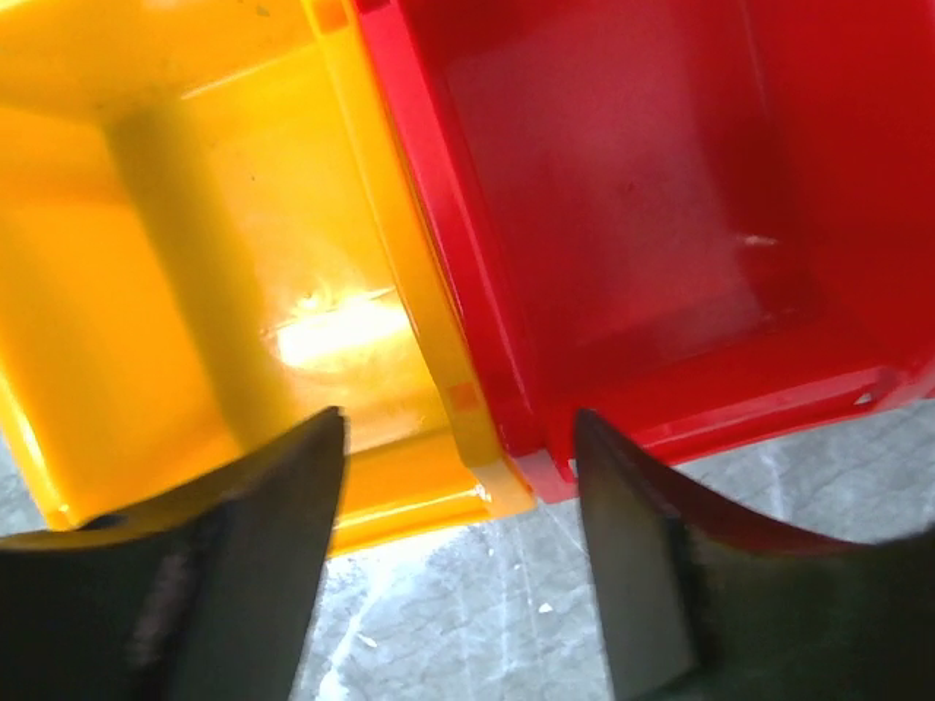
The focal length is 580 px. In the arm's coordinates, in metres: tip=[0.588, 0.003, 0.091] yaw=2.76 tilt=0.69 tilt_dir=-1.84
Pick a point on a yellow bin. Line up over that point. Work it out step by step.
Yellow bin: pixel (219, 269)
Spot straight below the gripper: (459, 418)
Gap right in the picture ≈ -0.093 m
Gap up in the picture ≈ 0.035 m
Picture right, in the arm's axes = (cos(yaw), sin(yaw)) = (cos(2.76), sin(2.76)) = (-0.928, 0.372)
Picture up, in the arm's axes = (-sin(yaw), cos(yaw)) = (-0.372, -0.928)
Move = gap right × picture right + gap up × picture up = -0.093 × (-0.928, 0.372) + 0.035 × (-0.372, -0.928) = (0.073, -0.067) m
New position = tip + move = (0.588, 0.003) + (0.073, -0.067) = (0.661, -0.064) m
Length of the move = √(0.073² + (-0.067)²) = 0.099 m
Lined up already (within 0.02 m)? 0.099 ≥ 0.02, so no
